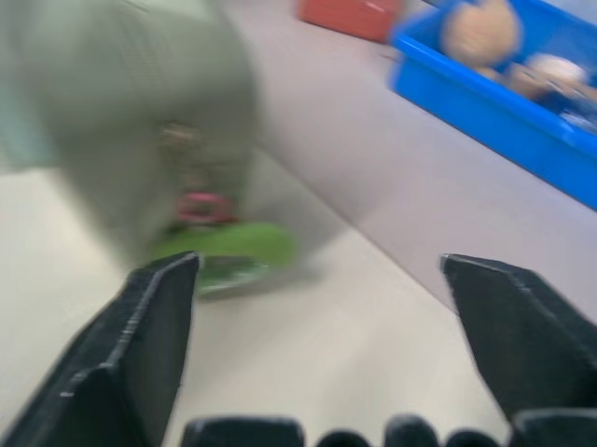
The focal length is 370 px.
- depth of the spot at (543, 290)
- 7.1 cm
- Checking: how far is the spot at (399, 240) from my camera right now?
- 27.9 cm
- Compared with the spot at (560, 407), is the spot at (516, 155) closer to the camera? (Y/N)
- N
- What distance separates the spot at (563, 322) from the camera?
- 6.3 cm
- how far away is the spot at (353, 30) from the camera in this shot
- 44.0 cm
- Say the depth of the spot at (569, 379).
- 6.0 cm
